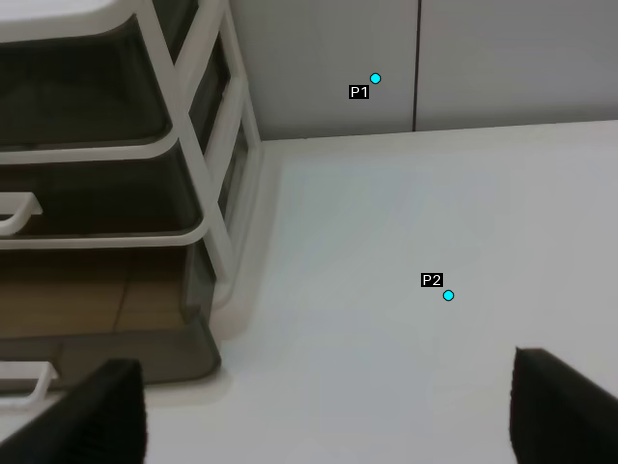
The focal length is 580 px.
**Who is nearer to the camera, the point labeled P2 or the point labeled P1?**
the point labeled P2

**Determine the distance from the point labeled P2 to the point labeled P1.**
approx. 0.272 metres

